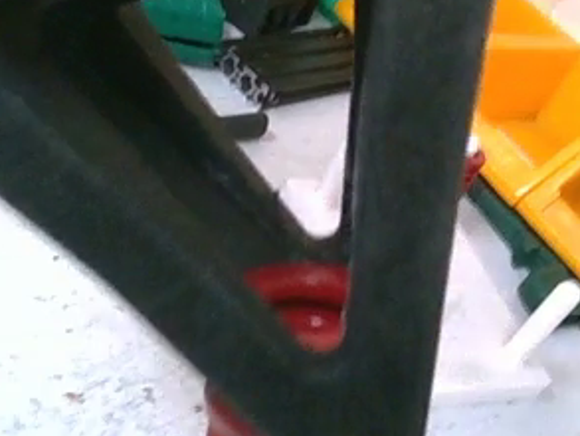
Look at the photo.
**Question:** How much distance separates the camera from pixel (x=10, y=199), in centimetres? Just the number.
**Answer:** 6.9

**Question:** Compute the depth of pixel (x=14, y=228) in camera coordinates. Use centimetres. Just the number.
**Answer:** 38.2

**Question:** depth from camera for pixel (x=216, y=16)
Use centimetres. Just the number.
**Answer:** 52.3

**Question:** depth of pixel (x=416, y=86)
Use centimetres. Just the number.
**Answer:** 6.8

**Question:** How far away from the viewer does pixel (x=214, y=38) sit, in centimetres? Just the number.
**Answer:** 53.6

